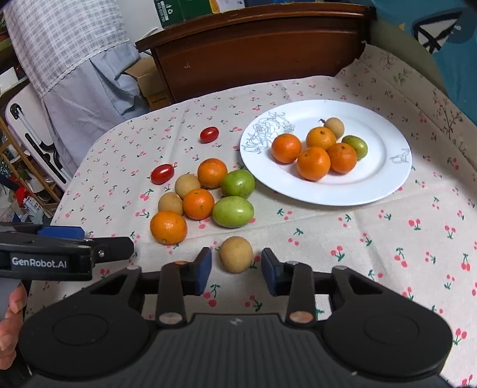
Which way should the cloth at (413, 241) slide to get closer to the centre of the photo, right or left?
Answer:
left
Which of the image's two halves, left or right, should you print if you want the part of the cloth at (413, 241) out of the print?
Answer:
left
